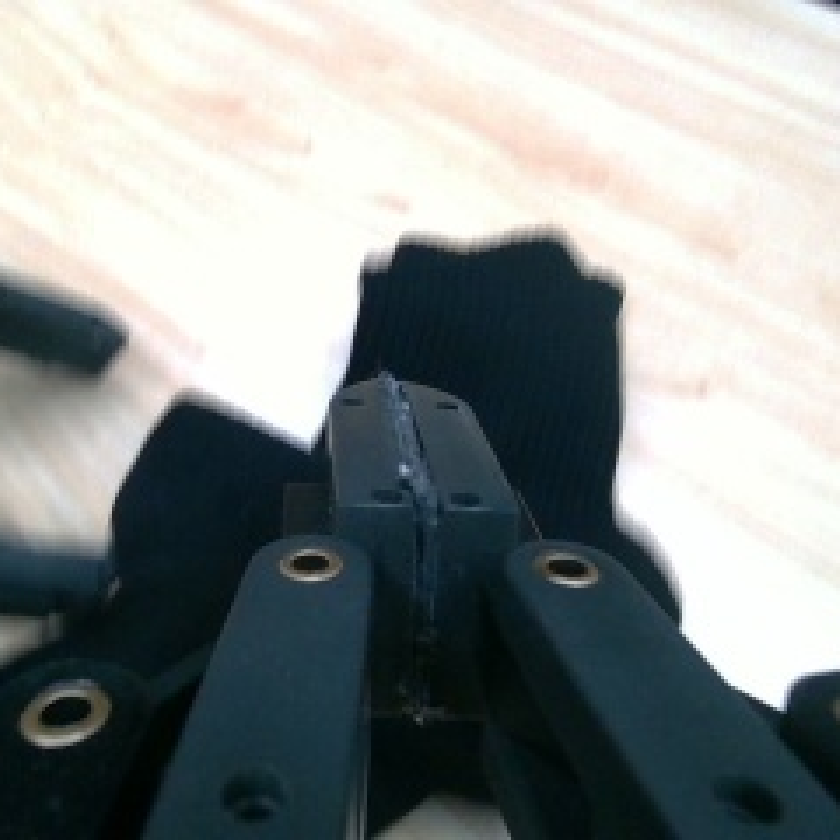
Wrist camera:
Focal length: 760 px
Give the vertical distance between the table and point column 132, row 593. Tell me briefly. Point column 132, row 593 is 18 millimetres above the table.
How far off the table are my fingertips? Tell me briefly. To bring its tips level with the table, the hand must descend 87 millimetres.
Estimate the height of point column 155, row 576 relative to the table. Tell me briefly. Relative to the table, the height of point column 155, row 576 is 20 millimetres.
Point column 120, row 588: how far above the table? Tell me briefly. Point column 120, row 588 is 18 millimetres above the table.
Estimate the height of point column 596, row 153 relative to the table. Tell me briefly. Point column 596, row 153 is 0 millimetres above the table.
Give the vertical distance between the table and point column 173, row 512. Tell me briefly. Point column 173, row 512 is 22 millimetres above the table.
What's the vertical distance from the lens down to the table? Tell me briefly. The camera is 184 millimetres above the table.
